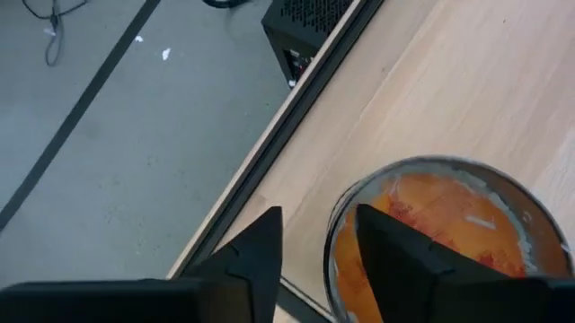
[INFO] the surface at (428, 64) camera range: 0.3 metres
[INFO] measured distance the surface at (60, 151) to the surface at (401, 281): 1.7 metres
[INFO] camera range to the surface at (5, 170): 1.4 metres
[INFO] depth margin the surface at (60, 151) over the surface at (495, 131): 1.1 metres
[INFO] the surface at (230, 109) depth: 1.3 metres
